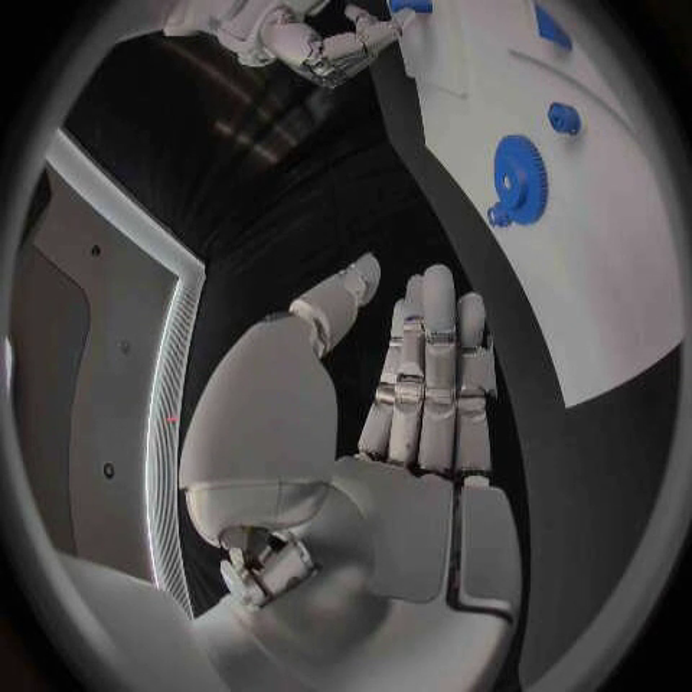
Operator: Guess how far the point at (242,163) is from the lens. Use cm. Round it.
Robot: About 91 cm
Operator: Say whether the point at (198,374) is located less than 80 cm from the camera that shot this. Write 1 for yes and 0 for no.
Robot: 0
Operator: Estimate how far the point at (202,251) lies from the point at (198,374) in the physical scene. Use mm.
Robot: About 849 mm
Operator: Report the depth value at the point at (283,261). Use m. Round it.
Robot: About 1.02 m
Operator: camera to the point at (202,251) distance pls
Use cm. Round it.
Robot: About 133 cm
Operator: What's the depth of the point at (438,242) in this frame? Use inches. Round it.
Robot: About 27 in
